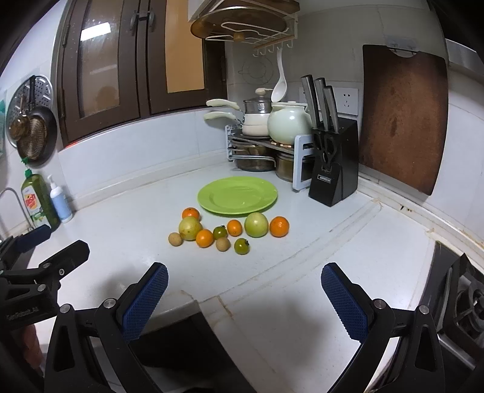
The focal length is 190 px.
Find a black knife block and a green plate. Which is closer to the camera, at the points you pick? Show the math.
Black knife block: at (333, 184), depth ≈ 43.9 cm
Green plate: at (236, 195), depth ≈ 53.4 cm
Comparison: 43.9 < 53.4
Closer to the camera: black knife block
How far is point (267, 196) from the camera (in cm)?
50.0
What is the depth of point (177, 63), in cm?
57.9
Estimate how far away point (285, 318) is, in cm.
22.4
